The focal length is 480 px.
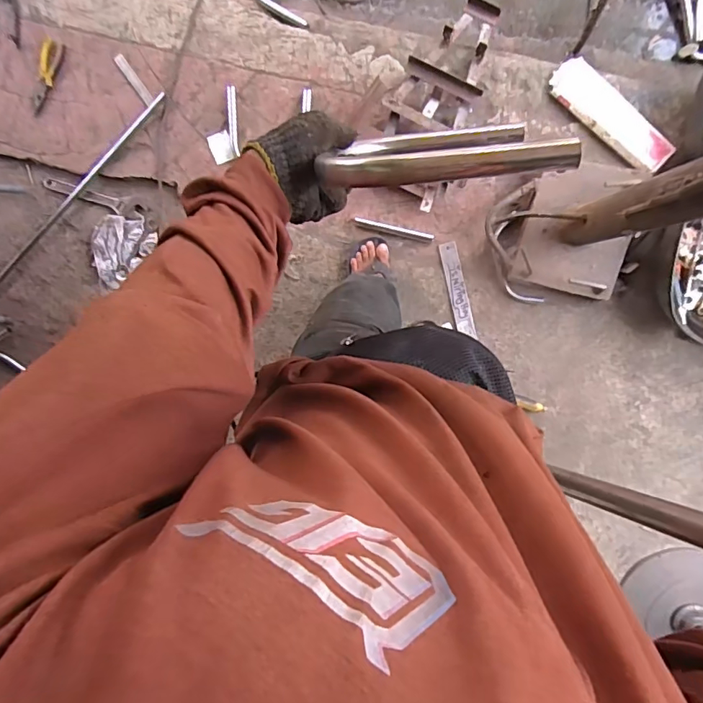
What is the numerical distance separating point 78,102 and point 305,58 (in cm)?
60.5

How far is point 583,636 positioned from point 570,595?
1.8cm

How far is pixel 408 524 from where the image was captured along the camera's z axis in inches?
7.69

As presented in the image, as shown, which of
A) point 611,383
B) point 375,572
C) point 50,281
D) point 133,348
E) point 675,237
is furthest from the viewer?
point 50,281

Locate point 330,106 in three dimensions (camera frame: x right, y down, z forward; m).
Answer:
(-0.053, -0.616, 1.200)

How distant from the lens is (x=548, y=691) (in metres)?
0.14

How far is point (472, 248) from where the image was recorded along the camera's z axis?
1236 millimetres

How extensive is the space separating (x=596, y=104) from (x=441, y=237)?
1.518 ft

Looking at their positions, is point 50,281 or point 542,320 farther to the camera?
point 50,281

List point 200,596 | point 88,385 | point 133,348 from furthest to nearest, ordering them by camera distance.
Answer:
point 133,348 > point 88,385 > point 200,596

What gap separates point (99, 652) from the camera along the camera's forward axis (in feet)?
0.37

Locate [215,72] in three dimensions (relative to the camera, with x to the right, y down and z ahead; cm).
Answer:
(-34.6, -71.1, 121.7)

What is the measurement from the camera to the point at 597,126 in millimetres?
1138

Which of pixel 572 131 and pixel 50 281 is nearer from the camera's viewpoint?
pixel 572 131

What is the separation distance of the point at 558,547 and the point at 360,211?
3.626 ft

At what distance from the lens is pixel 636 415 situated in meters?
1.24

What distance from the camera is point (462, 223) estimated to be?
1227 millimetres

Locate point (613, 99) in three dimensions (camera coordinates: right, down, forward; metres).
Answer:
(0.611, -0.589, 1.115)

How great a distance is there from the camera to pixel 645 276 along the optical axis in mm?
1161

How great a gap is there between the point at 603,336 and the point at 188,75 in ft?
4.10

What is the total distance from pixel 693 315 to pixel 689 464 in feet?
1.32

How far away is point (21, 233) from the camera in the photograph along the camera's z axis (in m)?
1.36

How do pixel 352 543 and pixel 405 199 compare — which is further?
pixel 405 199
